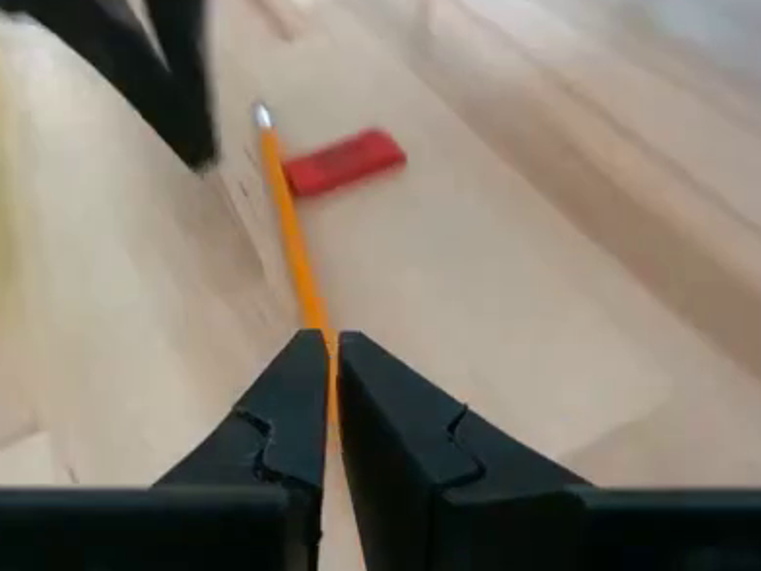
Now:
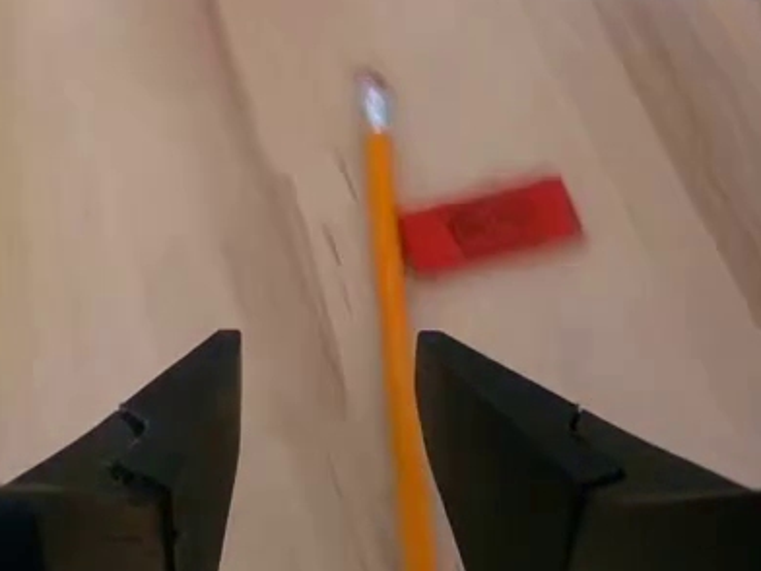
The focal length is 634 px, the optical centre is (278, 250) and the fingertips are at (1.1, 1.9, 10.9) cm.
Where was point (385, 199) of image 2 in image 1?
[272, 154]
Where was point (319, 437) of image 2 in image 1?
[248, 296]
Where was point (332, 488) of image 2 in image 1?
[261, 323]
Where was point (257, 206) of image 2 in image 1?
[196, 186]
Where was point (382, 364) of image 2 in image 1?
[284, 250]
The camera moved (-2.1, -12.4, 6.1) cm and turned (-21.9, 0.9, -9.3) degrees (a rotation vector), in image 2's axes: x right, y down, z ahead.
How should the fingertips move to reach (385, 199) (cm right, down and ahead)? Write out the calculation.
Match in image 1: (272, 154)
Lens distortion: small
With the camera's turn undone = (272, 154) rotated by (21.9, -0.9, 9.3) degrees = (300, -123)
Shift in y = -123 - 199 = -322 px
Pixels from centre = -123 - 250 = -373 px
Depth = (focal length * move down - pixels from centre * move ahead) / shift = (634 * (-12.4) - (-373) * 6.1) / (-322) = (-7861.6 - (-2275.3)) / (-322) = -5586.3 / (-322) = 17.3 cm
Right of the camera = (x - centre x) * depth / focal length = (385 - 278) * 17.3 / 634 = 2.9 cm
Down from the camera = (y - centre y) * depth / focal length = (199 - 250) * 17.3 / 634 = -1.4 cm
From the fingertips = (right, down, depth) - fingertips = (2.9, -1.4, 17.3) - (1.1, 1.9, 10.9) = (1.8, -3.3, 6.4) cm
Would closing now pinch that exact spot? no
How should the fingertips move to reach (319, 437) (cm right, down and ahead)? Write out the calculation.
Match in image 1: (248, 296)
Lens distortion: small
With the camera's turn undone = (248, 296) rotated by (21.9, -0.9, 9.3) degrees = (249, 41)
Shift in y = 41 - 437 = -396 px
Pixels from centre = 41 - 250 = -209 px
Depth = (focal length * move down - pixels from centre * move ahead) / shift = (634 * (-12.4) - (-209) * 6.1) / (-396) = (-7861.6 - (-1274.9)) / (-396) = -6586.7 / (-396) = 16.6 cm
Right of the camera = (x - centre x) * depth / focal length = (319 - 278) * 16.6 / 634 = 1.1 cm
Down from the camera = (y - centre y) * depth / focal length = (437 - 250) * 16.6 / 634 = 4.9 cm
From the fingertips = (right, down, depth) - fingertips = (1.1, 4.9, 16.6) - (1.1, 1.9, 10.9) = (0.0, 3.0, 5.7) cm
Would closing now pinch that exact spot? no
